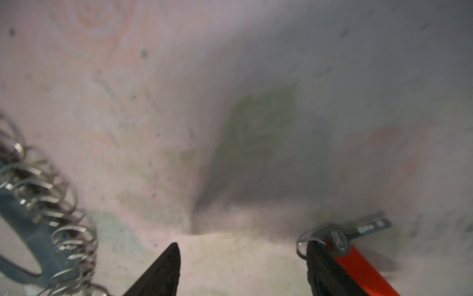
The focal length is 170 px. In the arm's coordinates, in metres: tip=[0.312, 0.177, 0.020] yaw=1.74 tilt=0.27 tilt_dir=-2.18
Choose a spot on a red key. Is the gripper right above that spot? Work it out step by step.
Red key: pixel (340, 242)
Where the gripper would land: (241, 238)
Gap right in the image ≈ 0.053 m
Gap up in the image ≈ 0.008 m (as if seen from straight overhead; perspective puts the point's pixel below the landing spot)
Image right, in the arm's axes = (cos(yaw), sin(yaw)) = (cos(1.74), sin(1.74)) = (-0.168, 0.986)
Image up, in the arm's axes = (-sin(yaw), cos(yaw)) = (-0.986, -0.168)
Move = gap right × image right + gap up × image up = 0.053 × (-0.168, 0.986) + 0.008 × (-0.986, -0.168) = (-0.017, 0.051) m
New position = tip + move = (0.312, 0.177) + (-0.017, 0.051) = (0.295, 0.228) m
Length of the move = √((-0.017)² + 0.051²) = 0.054 m
Lined up (within 0.02 m)? 0.054 ≥ 0.02, so no
